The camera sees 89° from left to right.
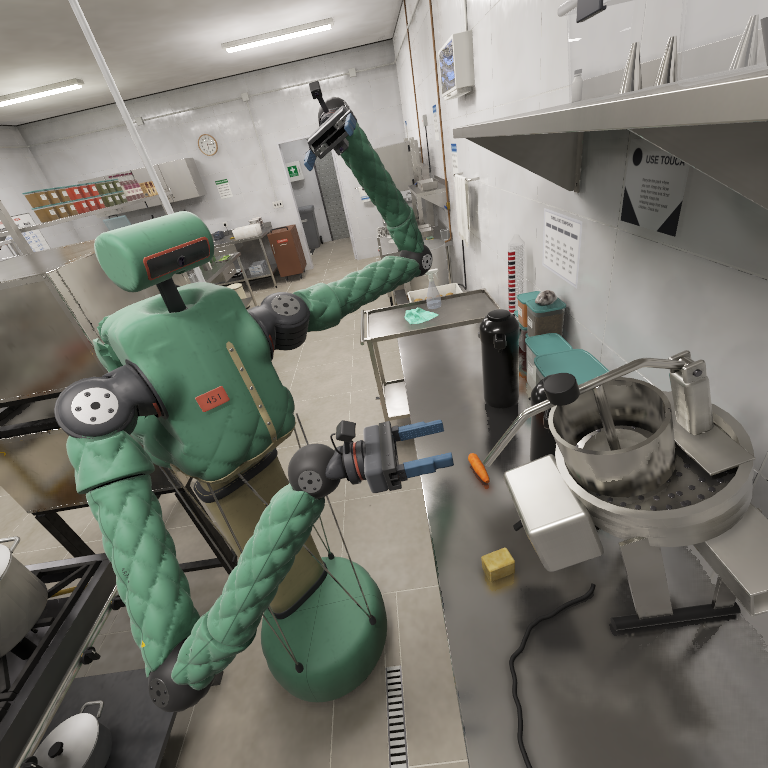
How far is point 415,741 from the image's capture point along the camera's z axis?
139.3 cm

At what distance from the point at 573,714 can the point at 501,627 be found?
18.5 centimetres

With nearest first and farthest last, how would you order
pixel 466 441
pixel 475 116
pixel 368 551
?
1. pixel 466 441
2. pixel 368 551
3. pixel 475 116

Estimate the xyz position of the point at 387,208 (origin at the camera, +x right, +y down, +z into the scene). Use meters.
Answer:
(0.011, -0.534, 1.185)

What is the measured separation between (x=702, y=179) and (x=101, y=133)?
822.6 cm

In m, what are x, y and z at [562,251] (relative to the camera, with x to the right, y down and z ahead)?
(0.689, -0.512, 1.504)

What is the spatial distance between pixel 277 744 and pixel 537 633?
1249 mm

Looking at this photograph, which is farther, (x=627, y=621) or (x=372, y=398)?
(x=372, y=398)

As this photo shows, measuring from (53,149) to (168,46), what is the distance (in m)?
3.757

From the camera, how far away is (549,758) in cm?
68.1

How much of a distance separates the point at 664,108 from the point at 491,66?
6.703ft

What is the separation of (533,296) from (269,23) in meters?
4.471

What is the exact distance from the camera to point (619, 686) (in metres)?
0.746

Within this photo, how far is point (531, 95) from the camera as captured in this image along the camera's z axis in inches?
60.43

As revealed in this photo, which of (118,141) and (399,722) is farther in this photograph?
(118,141)

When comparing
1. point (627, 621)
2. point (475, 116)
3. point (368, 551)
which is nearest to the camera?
point (627, 621)

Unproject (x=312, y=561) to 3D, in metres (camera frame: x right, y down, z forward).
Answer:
(-0.305, 0.756, 1.660)

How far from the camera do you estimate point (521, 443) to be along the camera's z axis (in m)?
1.336

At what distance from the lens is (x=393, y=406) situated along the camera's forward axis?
9.136ft

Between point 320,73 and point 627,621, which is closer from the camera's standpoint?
point 627,621

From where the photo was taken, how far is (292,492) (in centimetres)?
61.0

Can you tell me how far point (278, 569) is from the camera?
0.641 meters

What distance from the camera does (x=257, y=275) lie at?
6726mm
